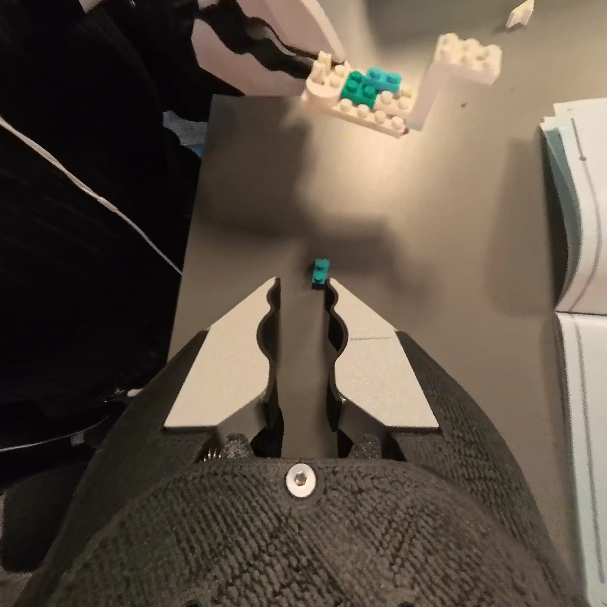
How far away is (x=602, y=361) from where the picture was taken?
120mm

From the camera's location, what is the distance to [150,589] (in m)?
0.038

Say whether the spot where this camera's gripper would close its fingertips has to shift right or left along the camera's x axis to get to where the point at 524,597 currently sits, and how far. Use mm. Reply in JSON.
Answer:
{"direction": "right", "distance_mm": 33}

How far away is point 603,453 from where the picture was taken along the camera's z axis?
0.113 meters

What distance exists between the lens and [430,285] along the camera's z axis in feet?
0.481

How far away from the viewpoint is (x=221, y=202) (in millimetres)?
186

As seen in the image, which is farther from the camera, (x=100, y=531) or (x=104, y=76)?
(x=104, y=76)

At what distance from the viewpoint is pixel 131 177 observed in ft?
0.717

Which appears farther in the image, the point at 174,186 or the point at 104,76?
the point at 174,186

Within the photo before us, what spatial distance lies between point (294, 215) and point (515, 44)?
0.190m

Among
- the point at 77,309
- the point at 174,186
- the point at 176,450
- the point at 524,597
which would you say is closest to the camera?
the point at 524,597

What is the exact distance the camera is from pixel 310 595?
0.123 feet

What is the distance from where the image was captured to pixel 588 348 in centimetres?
12.2

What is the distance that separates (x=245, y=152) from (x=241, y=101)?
5.0 centimetres

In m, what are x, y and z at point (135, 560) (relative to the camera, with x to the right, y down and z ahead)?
(-0.027, 0.041, 0.041)

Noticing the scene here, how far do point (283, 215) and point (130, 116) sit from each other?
15.8 centimetres

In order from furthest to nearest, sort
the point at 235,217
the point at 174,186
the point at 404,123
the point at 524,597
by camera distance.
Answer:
the point at 174,186 > the point at 235,217 > the point at 404,123 > the point at 524,597

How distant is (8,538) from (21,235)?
0.377 metres

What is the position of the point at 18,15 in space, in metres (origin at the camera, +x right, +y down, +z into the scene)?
(-0.142, -0.143, 0.126)

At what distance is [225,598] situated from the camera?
37mm

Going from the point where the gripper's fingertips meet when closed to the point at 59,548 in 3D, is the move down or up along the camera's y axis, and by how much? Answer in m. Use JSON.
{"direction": "down", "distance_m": 0.057}

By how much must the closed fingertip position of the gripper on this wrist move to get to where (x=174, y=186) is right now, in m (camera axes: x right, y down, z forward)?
(-0.136, -0.111, 0.116)

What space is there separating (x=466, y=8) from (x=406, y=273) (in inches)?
8.31

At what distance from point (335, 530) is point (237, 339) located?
0.062m

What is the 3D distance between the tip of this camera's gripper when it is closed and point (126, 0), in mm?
209

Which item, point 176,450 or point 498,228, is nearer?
point 176,450

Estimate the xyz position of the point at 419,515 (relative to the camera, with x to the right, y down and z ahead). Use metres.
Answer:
(0.021, 0.038, 0.045)
